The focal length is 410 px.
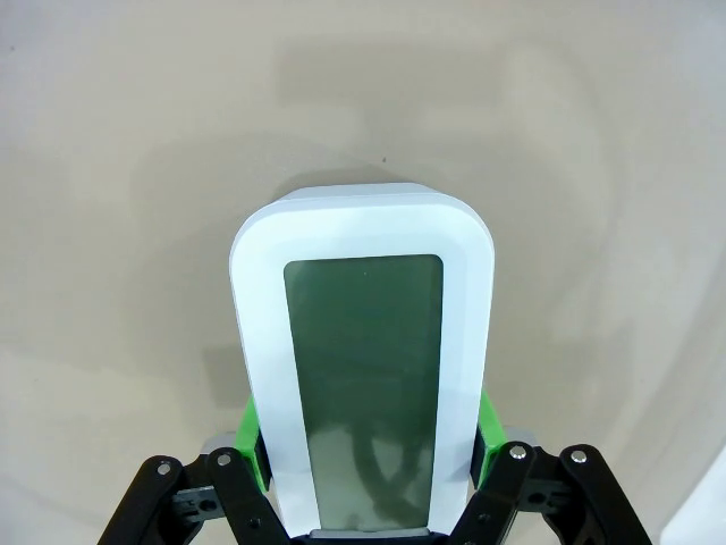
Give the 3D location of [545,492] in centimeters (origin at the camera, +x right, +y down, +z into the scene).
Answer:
(4.7, 5.5, 9.0)

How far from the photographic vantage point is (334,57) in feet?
0.41

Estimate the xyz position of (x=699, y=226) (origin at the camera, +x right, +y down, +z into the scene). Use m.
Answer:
(0.165, -0.026, 0.154)

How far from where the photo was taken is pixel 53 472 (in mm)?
182

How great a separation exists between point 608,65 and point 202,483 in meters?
0.20

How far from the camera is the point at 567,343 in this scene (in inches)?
6.64

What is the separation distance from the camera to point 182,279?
5.83 inches

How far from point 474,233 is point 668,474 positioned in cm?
27.3

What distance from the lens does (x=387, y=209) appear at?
9.4 centimetres

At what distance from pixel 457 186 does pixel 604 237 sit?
7.0 centimetres

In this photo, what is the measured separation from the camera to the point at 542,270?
0.16 m

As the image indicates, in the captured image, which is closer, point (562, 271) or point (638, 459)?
point (562, 271)

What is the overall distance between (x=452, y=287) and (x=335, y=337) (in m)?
0.03

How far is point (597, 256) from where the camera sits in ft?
0.51

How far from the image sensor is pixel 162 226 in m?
0.14

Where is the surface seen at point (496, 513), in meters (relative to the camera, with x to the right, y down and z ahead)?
(0.029, 0.051, 0.077)

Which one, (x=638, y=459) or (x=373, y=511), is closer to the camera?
(x=373, y=511)

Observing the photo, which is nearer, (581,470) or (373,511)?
(581,470)

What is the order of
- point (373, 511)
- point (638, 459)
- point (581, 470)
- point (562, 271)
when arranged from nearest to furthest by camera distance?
point (581, 470) → point (373, 511) → point (562, 271) → point (638, 459)

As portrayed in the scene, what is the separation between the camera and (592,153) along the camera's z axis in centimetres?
14.1

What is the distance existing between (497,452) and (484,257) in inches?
2.17

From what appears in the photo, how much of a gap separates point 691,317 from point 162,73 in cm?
26.9

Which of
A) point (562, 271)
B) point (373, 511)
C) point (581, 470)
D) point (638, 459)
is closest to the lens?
point (581, 470)
